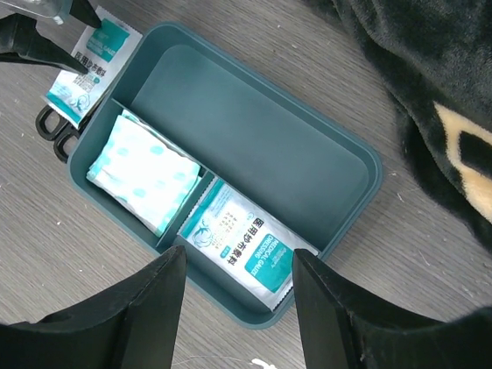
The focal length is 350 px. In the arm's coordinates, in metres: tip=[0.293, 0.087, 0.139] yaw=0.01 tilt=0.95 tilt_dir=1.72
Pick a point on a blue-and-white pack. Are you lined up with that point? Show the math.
Blue-and-white pack: at (236, 234)
Going straight down, the gripper lands at: (270, 246)
Error right in the image ~ -0.027 m
Error up in the image ~ 0.009 m
Image right, in the arm's axes = (cos(yaw), sin(yaw)) = (cos(0.01), sin(0.01)) = (1.000, 0.010)
Image up, in the arm's axes = (-sin(yaw), cos(yaw)) = (-0.010, 1.000)
Move = error right * image right + error up * image up = -0.027 * (1.000, 0.010) + 0.009 * (-0.010, 1.000) = (-0.027, 0.009) m
Target = tip + move = (0.293, 0.087) + (-0.027, 0.009) = (0.266, 0.096) m
Distance to move = sqrt((-0.027)**2 + 0.009**2) = 0.028 m
Lined up (within 0.02 m)? 0.028 >= 0.02, so no
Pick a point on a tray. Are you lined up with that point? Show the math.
Tray: at (298, 166)
Going straight down, the gripper lands at: (270, 246)
Error right in the image ~ 0.023 m
Error up in the image ~ 0.063 m
Image right, in the arm's axes = (cos(yaw), sin(yaw)) = (cos(0.01), sin(0.01)) = (1.000, 0.010)
Image up, in the arm's axes = (-sin(yaw), cos(yaw)) = (-0.010, 1.000)
Move = error right * image right + error up * image up = 0.023 * (1.000, 0.010) + 0.063 * (-0.010, 1.000) = (0.022, 0.063) m
Target = tip + move = (0.293, 0.087) + (0.022, 0.063) = (0.315, 0.150) m
Distance to move = sqrt(0.022**2 + 0.063**2) = 0.067 m
Lined up (within 0.02 m)? 0.067 >= 0.02, so no
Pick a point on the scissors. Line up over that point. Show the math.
Scissors: at (64, 131)
Going straight down, the gripper lands at: (270, 246)
Error right in the image ~ -0.189 m
Error up in the image ~ 0.103 m
Image right, in the arm's axes = (cos(yaw), sin(yaw)) = (cos(0.01), sin(0.01)) = (1.000, 0.010)
Image up, in the arm's axes = (-sin(yaw), cos(yaw)) = (-0.010, 1.000)
Move = error right * image right + error up * image up = -0.189 * (1.000, 0.010) + 0.103 * (-0.010, 1.000) = (-0.190, 0.101) m
Target = tip + move = (0.293, 0.087) + (-0.190, 0.101) = (0.103, 0.188) m
Distance to move = sqrt((-0.190)**2 + 0.101**2) = 0.215 m
Already lined up (within 0.02 m)? 0.215 >= 0.02, so no
